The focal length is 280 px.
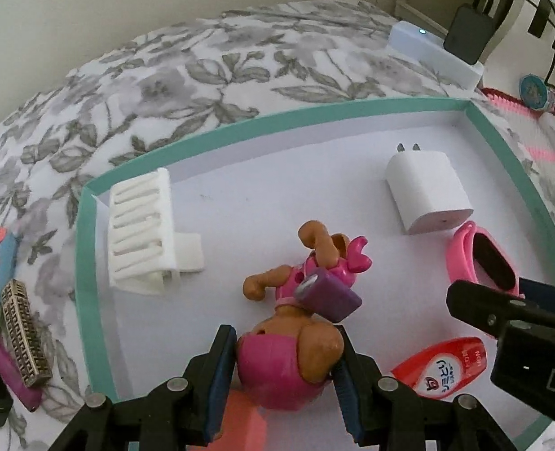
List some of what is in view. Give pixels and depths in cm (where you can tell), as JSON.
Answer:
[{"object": "teal-rimmed white tray", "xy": [192, 142], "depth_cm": 15.1}, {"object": "charger", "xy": [424, 192], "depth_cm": 13.2}, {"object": "red tube", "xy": [446, 372], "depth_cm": 9.6}, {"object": "grey floral bedspread", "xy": [191, 57], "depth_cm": 25.0}, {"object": "metal clip", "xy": [24, 336]}, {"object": "white hair clip", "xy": [145, 232], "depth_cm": 10.2}]

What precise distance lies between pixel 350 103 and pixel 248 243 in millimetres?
109

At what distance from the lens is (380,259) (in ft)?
0.471

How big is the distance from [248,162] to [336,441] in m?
0.169

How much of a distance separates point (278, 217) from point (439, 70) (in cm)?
27.4

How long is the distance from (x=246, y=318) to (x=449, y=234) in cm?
13.2

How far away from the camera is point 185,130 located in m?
0.196

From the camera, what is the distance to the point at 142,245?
0.100 m

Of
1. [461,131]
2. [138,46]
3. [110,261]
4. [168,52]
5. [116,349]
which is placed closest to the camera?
[110,261]

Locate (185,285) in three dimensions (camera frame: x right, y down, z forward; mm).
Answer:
(-50, 31, 140)

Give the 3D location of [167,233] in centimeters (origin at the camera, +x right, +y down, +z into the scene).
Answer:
(-4.3, 0.2, 10.2)

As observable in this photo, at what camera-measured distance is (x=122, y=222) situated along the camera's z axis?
105mm

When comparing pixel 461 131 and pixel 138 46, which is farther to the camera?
pixel 138 46

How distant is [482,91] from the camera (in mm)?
245

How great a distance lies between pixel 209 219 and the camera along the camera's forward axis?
157 millimetres

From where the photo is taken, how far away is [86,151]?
0.193 meters

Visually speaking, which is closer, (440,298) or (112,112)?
(440,298)

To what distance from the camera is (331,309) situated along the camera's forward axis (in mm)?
106
